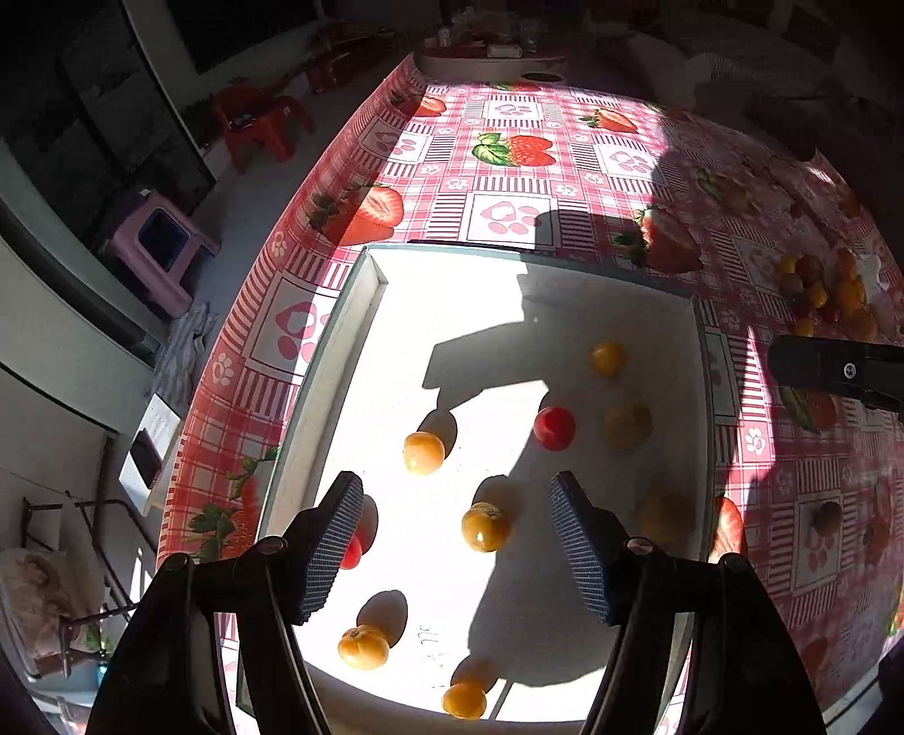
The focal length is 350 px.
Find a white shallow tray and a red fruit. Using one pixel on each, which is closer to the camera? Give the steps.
White shallow tray: pixel (361, 316), depth ≈ 21.1 cm
Red fruit: pixel (554, 427), depth ≈ 15.9 cm
Compare the depths: 15.9 < 21.1
Closer: red fruit
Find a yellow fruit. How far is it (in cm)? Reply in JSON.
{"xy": [485, 527], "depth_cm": 14.1}
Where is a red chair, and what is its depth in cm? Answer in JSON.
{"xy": [260, 121], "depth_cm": 113.2}
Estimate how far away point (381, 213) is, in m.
0.26
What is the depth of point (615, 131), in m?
0.30
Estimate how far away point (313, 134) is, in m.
1.47
